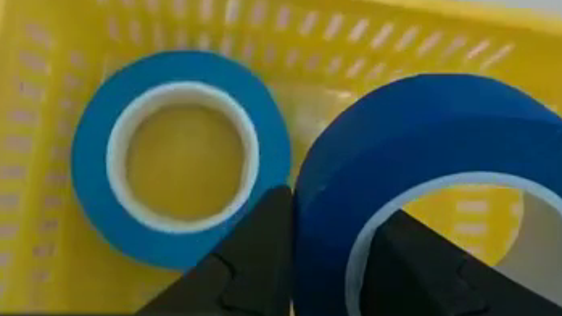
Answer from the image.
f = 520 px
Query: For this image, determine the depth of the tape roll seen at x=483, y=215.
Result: 0.167 metres
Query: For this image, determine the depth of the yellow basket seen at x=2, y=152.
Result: 0.120 metres
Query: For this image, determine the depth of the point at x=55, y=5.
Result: 0.128 metres
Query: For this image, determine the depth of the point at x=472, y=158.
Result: 0.085 metres
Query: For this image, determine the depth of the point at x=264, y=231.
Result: 0.084 metres
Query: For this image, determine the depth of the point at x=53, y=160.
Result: 0.144 metres
